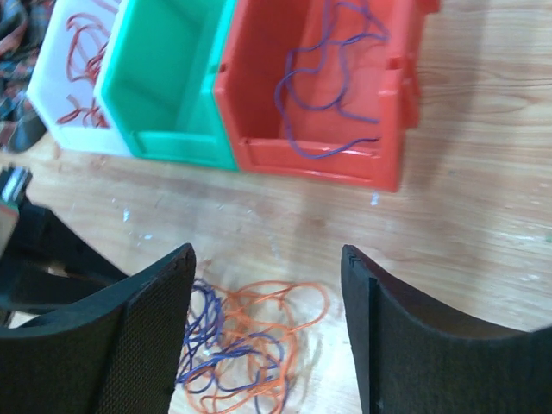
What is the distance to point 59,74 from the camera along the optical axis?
1.252 ft

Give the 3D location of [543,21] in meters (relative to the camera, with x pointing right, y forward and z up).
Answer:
(0.171, 0.230, 0.118)

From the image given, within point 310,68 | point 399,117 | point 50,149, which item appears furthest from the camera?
point 50,149

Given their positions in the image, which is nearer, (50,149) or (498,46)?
(498,46)

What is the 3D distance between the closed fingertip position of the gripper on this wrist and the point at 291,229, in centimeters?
13.9

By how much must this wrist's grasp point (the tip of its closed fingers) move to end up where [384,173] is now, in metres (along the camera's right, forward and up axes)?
(0.068, 0.071, 0.038)

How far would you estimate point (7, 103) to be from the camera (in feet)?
1.645

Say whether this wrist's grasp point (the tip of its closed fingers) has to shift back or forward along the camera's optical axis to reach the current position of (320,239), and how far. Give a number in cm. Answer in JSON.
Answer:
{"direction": "forward", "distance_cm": 12.5}

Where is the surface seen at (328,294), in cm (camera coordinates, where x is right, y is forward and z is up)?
(3.7, 26.3, -6.2)

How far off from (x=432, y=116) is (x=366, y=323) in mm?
195

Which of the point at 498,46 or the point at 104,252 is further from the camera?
the point at 104,252

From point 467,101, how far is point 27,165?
20.58 inches

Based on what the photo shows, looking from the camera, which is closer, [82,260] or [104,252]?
[82,260]

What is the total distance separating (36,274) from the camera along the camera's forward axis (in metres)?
0.192

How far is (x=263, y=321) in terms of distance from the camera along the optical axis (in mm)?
283

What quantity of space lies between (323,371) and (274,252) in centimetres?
9.2

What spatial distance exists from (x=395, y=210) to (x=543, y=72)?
0.406 feet

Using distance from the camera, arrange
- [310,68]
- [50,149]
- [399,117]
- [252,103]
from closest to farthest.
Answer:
[399,117], [252,103], [310,68], [50,149]

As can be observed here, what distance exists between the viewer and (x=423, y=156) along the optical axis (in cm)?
25.0

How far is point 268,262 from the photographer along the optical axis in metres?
0.291

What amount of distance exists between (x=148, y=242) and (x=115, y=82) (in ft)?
0.482

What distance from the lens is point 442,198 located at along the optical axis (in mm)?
239

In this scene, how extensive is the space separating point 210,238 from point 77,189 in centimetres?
20.9

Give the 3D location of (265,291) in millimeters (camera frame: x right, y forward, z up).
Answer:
(-8, 287, -66)

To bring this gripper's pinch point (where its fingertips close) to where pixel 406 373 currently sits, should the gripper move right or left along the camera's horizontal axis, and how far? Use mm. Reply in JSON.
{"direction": "right", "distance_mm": 28}

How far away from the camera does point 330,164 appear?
0.241 metres

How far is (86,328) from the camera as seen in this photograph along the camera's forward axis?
6.8 cm
